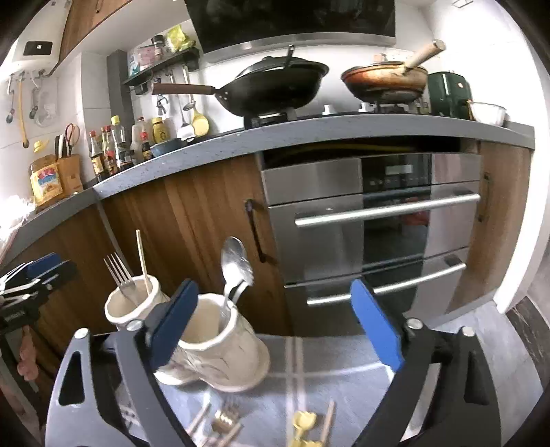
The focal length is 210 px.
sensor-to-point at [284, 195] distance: 42.9 cm
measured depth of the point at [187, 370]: 21.2 cm
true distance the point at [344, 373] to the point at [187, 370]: 20.6 cm
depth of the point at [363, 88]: 51.9 cm
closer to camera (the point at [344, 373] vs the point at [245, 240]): the point at [344, 373]
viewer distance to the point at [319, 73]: 50.2 cm
